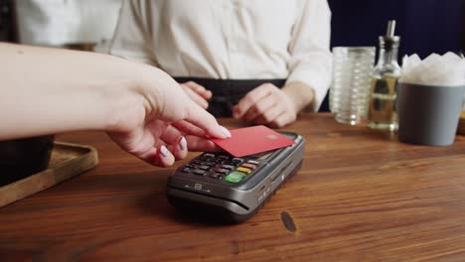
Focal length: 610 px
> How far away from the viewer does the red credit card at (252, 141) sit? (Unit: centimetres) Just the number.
74.2
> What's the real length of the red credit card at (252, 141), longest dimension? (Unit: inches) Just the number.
3.6
